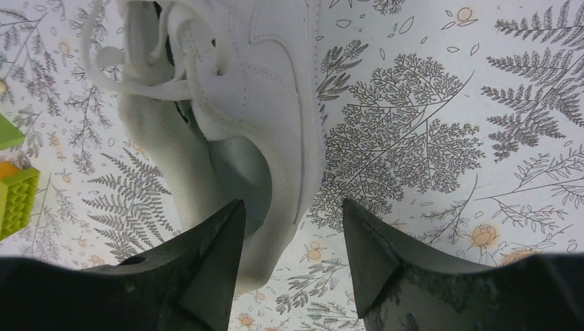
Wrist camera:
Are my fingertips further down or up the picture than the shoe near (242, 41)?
down

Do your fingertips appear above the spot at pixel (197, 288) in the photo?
yes

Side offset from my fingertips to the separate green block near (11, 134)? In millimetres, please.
left by 273 mm

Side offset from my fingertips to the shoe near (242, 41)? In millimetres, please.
left by 19 mm

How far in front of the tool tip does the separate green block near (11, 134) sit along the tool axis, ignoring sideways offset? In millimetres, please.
~126 mm

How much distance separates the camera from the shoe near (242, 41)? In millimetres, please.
~113 mm

